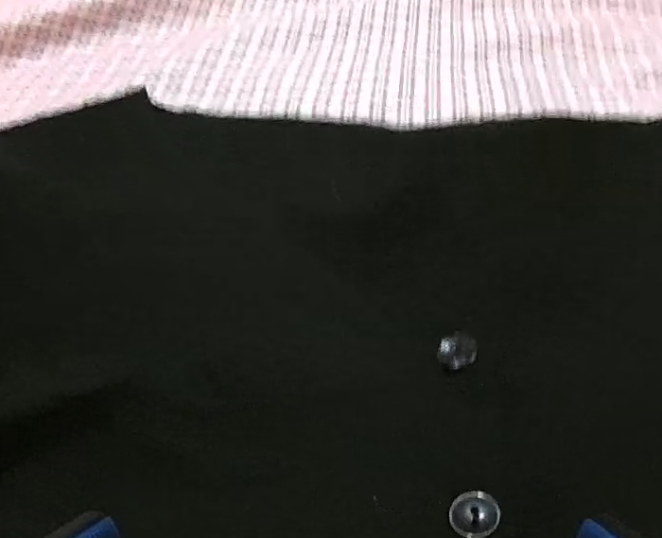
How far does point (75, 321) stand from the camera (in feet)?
0.70

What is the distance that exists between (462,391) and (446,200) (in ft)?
0.29

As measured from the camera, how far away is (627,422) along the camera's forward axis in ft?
0.59

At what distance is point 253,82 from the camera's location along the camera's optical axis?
344 mm

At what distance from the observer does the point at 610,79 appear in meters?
0.35

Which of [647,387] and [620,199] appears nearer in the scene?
[647,387]

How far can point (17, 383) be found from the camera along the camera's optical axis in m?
0.19

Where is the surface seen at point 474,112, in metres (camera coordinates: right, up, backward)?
(0.065, 0.072, -0.317)

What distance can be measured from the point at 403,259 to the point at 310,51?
0.18 meters

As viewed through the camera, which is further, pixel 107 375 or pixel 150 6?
pixel 150 6

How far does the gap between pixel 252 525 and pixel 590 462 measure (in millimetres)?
88

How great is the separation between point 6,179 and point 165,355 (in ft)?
0.40

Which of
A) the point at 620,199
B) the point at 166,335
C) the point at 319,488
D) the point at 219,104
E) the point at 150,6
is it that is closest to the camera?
the point at 319,488

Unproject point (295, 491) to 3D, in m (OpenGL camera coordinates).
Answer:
(-0.009, -0.054, -0.169)

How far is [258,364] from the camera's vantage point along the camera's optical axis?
0.20 metres

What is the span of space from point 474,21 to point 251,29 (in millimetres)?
130

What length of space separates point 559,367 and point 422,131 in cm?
13.2

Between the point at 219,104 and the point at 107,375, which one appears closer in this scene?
the point at 107,375

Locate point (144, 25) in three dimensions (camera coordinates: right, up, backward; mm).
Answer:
(-115, 153, -414)

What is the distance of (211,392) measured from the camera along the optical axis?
192 mm

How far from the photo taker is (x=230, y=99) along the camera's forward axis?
1.086ft

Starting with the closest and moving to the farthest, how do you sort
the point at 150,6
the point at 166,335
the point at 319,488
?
1. the point at 319,488
2. the point at 166,335
3. the point at 150,6

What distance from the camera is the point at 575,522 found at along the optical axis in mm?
159
